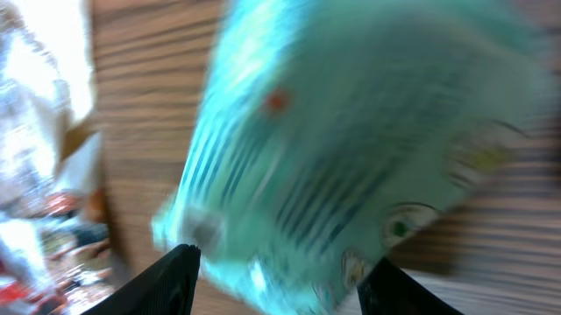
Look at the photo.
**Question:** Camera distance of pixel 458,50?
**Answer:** ~7.2 centimetres

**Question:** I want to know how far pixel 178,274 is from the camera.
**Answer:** ~8.0 centimetres

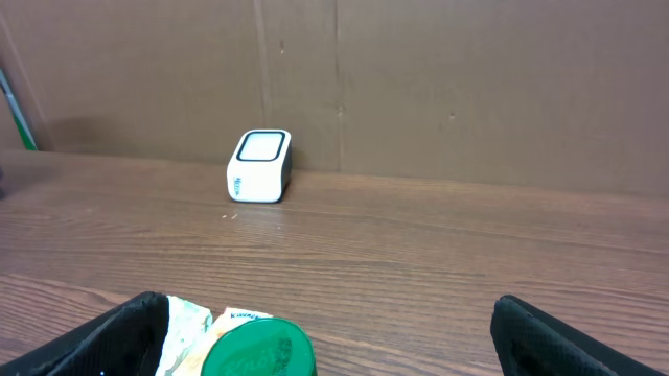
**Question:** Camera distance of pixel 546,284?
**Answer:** ~36.1 centimetres

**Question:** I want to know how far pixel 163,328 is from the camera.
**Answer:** ~9.4 centimetres

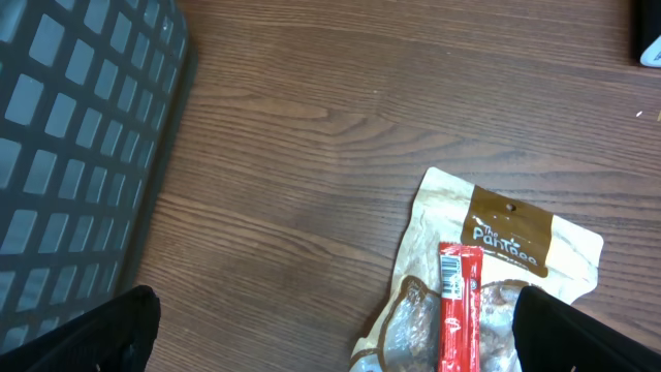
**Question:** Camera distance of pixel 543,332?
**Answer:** ~7.6 centimetres

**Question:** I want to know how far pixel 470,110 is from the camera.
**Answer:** ~31.8 centimetres

